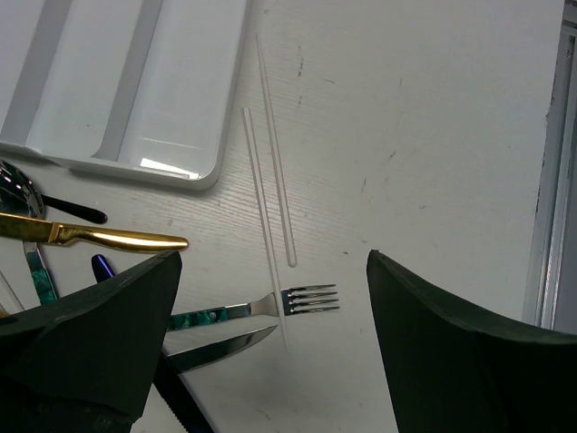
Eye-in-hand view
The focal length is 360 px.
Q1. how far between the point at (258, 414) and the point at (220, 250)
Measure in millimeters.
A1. Approximately 149 millimeters.

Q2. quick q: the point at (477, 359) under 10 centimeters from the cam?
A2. Yes

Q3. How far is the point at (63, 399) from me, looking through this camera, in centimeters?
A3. The depth is 7.3 centimeters.

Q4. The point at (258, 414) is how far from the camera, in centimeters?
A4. Roughly 30.9 centimeters.

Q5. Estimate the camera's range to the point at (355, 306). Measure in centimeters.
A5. Somewhere near 33.3 centimeters.

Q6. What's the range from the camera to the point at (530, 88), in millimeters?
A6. It's about 388 millimeters away.

